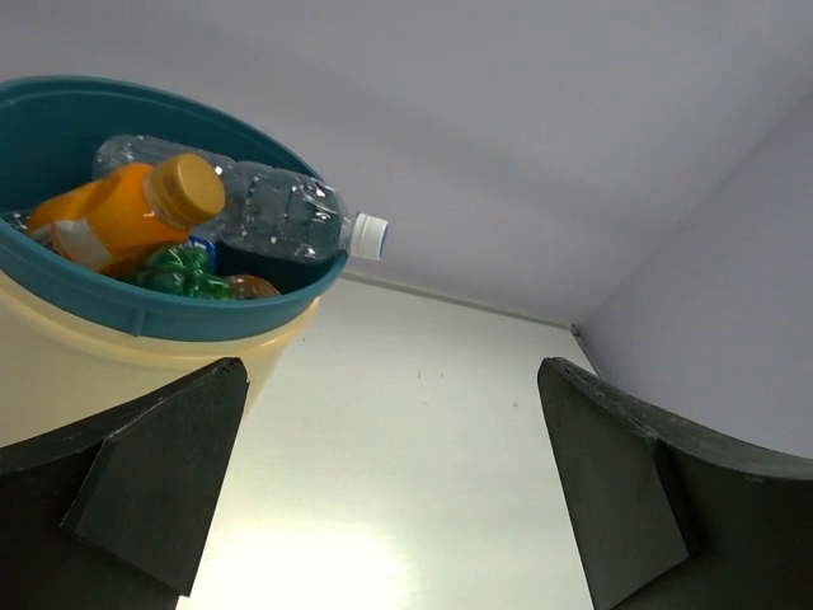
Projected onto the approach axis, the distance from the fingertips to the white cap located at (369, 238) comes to 17 centimetres.
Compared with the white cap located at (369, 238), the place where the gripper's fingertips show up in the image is lower.
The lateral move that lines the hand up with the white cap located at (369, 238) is 2 centimetres to the left.
